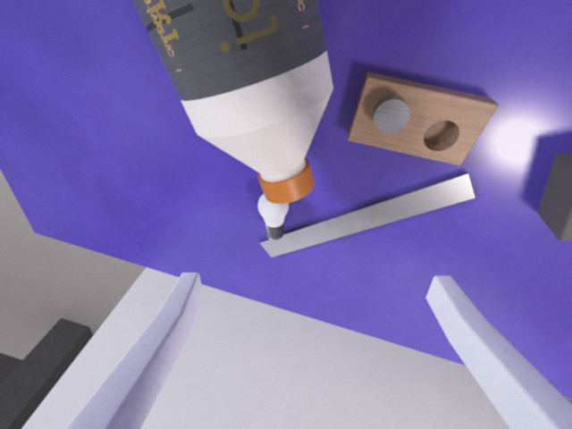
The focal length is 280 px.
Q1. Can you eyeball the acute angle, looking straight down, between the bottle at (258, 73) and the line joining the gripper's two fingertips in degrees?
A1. 74

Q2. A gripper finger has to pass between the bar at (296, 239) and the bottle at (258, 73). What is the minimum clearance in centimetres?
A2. 5

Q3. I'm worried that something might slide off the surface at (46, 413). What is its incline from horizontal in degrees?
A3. 90

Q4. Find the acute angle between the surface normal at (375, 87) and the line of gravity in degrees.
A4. 0

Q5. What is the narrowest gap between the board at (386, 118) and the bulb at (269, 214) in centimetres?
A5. 6

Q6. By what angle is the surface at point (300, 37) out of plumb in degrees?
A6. 33

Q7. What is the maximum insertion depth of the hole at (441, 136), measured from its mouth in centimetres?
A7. 1

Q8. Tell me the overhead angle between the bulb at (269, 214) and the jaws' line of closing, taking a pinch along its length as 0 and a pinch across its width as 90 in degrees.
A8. 88

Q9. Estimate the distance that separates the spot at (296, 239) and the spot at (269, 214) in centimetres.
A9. 5

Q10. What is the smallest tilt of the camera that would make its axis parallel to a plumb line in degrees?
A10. 40

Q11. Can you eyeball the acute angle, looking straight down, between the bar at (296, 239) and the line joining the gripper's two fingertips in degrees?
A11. 32

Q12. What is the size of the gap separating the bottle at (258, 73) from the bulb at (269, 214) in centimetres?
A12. 2

